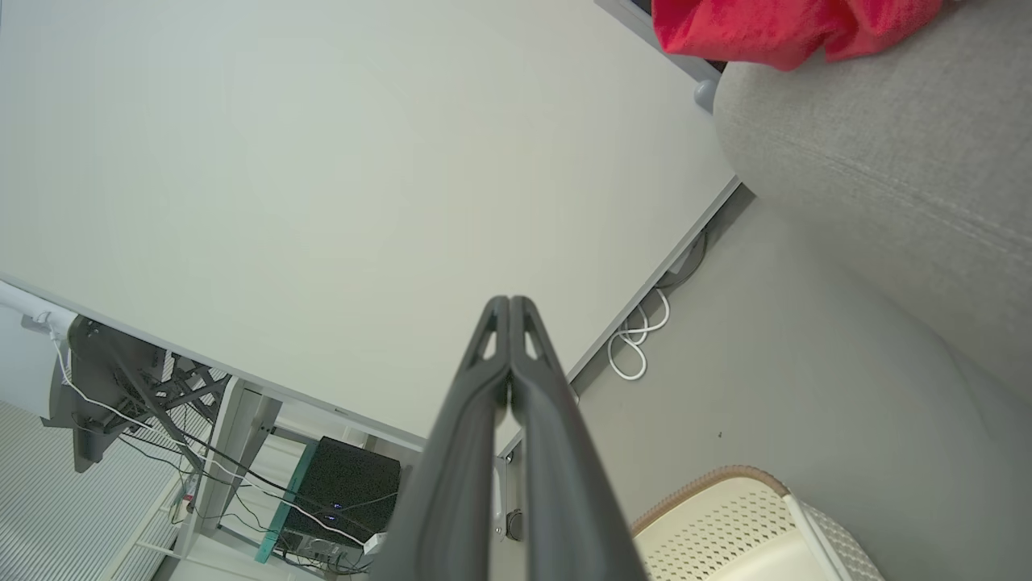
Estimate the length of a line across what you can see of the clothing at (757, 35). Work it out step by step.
Real size: about 14.7 cm
Edge pixels: (656, 35), (909, 35)
Size in pixels = 909 - 656 = 253 px
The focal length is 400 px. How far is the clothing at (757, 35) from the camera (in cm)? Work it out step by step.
Distance from the camera = focal length * real size / size in pixels = 400 * 14.7 / 253 = 23.2 cm
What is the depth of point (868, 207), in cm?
22.5
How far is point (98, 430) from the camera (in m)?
1.054
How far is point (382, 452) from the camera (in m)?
2.626
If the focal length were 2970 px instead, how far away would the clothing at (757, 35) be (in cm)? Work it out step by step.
Distance from the camera = focal length * real size / size in pixels = 2970 * 14.7 / 253 = 172.6 cm
